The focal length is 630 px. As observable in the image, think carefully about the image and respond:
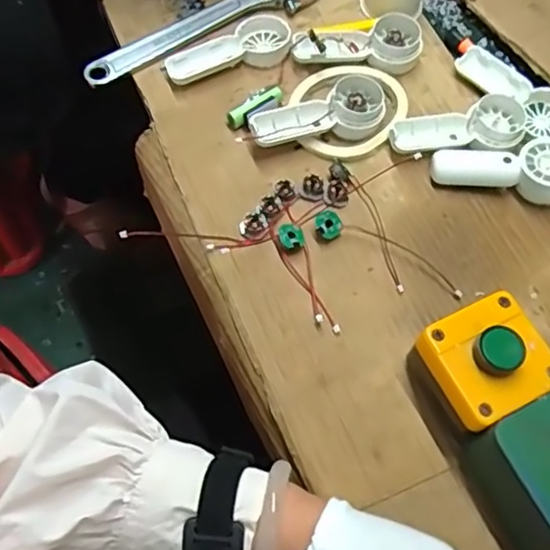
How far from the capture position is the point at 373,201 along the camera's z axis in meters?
0.497

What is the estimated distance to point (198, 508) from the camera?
360mm

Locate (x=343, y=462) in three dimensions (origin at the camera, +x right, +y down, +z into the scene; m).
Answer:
(0.044, 0.119, 0.404)

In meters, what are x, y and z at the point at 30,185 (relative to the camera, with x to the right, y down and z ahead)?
(-0.443, -0.162, 1.148)

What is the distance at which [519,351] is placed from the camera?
37.2 cm

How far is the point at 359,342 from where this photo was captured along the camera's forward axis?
44.3cm

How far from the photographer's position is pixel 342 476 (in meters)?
0.401

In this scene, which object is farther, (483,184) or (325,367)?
(483,184)

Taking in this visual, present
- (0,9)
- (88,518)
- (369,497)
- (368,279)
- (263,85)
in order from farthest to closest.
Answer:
(0,9), (263,85), (368,279), (369,497), (88,518)

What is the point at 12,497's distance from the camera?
335mm

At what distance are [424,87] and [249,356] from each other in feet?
0.928

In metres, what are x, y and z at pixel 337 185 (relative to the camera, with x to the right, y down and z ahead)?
(0.049, -0.069, 0.491)

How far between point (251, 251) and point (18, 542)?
238mm

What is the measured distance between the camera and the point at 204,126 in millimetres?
514

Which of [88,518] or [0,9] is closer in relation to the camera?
[88,518]

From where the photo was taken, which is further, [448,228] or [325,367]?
[448,228]

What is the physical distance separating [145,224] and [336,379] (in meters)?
0.850

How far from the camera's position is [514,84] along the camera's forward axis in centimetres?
53.8

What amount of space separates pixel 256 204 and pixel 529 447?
0.817ft

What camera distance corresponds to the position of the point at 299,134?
1.644 ft

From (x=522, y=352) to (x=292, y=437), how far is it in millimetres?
154

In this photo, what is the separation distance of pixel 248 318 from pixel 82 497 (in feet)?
0.521

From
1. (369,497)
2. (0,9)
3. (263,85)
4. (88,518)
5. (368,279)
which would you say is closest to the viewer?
(88,518)
